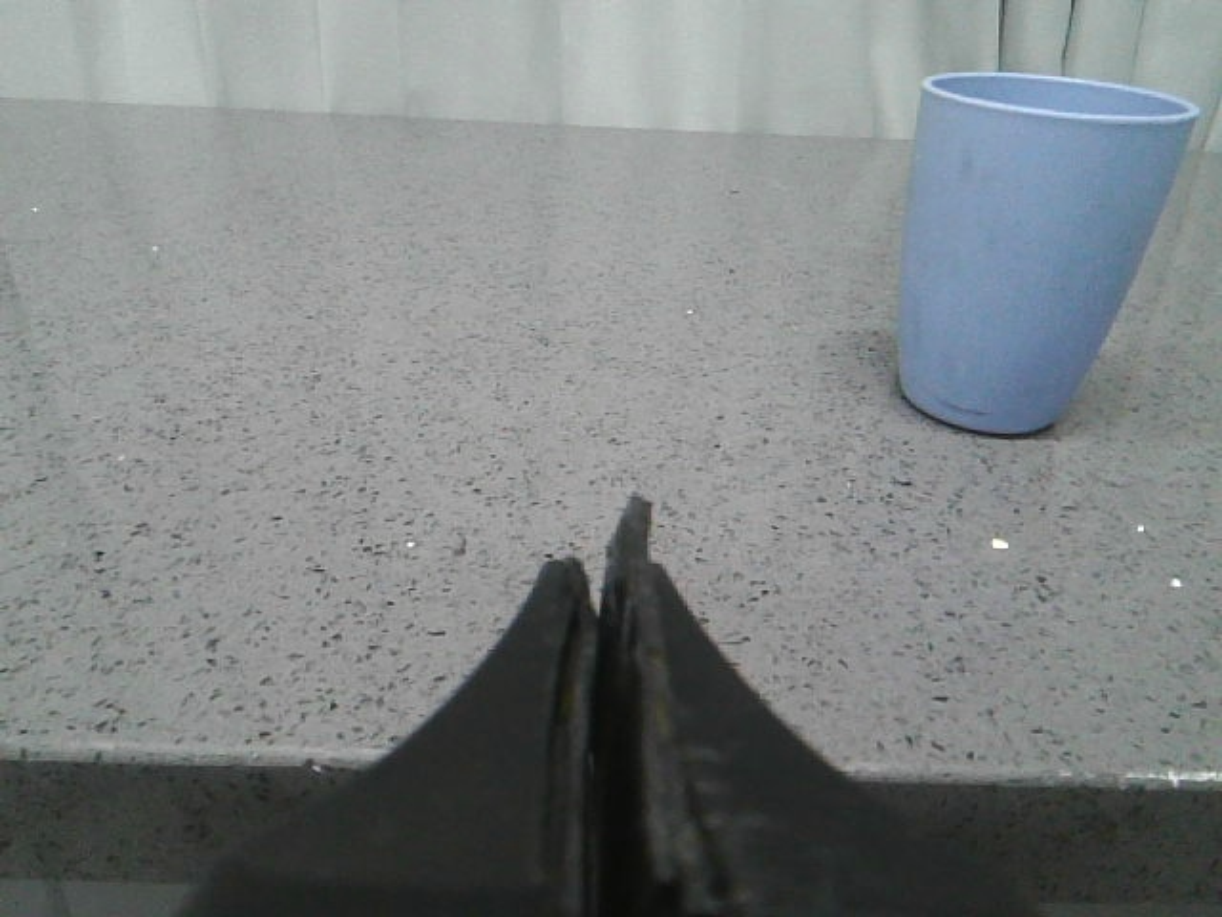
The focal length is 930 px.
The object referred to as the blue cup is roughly 12.0 cm long.
